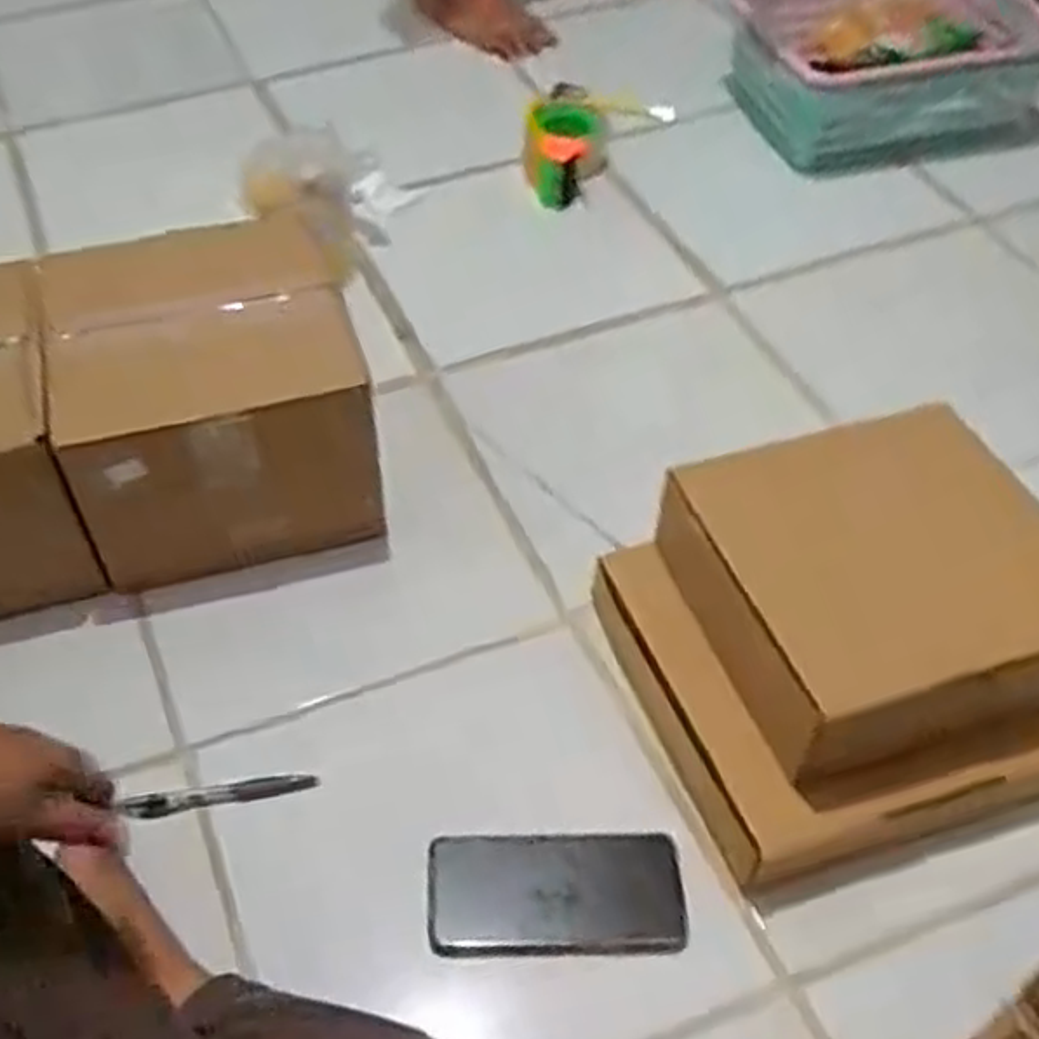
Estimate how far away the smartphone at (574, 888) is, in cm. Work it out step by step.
Edge pixels: (427, 896), (684, 894)
Physical span parallel to the image plane: about 16.7 cm
Span in pixels = sqrt((684 - 427)^2 + (896 - 894)^2) = 257 px
Focal length: about 1110 px
Depth = focal length * physical span / span in pixels = 1110 * 16.7 / 257 = 72.1 cm
